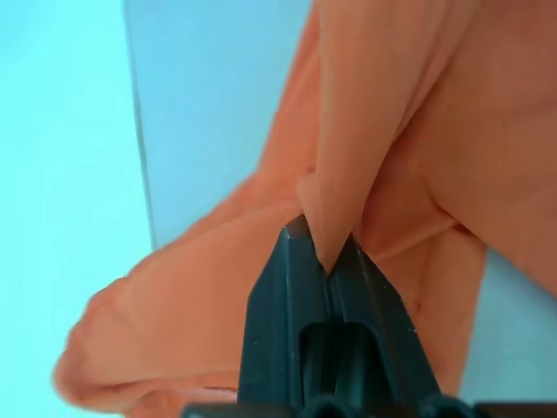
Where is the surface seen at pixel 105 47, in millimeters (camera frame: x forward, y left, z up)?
(311, 158, 146)

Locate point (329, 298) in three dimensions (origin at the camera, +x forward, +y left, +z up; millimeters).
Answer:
(66, -10, -18)

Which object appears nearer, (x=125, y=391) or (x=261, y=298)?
(x=261, y=298)

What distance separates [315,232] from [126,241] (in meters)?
0.214

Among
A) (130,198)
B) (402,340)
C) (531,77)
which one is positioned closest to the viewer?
(402,340)

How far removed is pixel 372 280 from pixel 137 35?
1.032 feet

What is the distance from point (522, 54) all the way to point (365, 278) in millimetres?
135

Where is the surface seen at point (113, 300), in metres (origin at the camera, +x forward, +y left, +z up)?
(0.173, 0.084, -0.049)

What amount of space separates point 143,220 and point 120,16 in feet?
0.657

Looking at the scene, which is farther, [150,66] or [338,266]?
[150,66]

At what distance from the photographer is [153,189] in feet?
0.820

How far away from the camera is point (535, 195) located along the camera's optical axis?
0.417ft

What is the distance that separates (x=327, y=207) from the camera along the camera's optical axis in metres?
0.075

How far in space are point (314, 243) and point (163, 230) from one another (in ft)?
0.611

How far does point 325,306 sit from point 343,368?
0.013 meters

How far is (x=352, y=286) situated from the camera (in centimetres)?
6.6

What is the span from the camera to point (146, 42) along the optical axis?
288mm

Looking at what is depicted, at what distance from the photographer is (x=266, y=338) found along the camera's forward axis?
0.061 metres

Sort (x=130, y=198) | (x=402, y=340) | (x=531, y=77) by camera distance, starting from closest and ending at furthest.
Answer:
(x=402, y=340) → (x=531, y=77) → (x=130, y=198)

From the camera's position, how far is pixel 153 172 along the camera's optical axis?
0.832 feet

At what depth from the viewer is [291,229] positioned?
0.076 metres

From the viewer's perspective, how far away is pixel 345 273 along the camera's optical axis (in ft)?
0.224

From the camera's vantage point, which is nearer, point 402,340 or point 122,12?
point 402,340
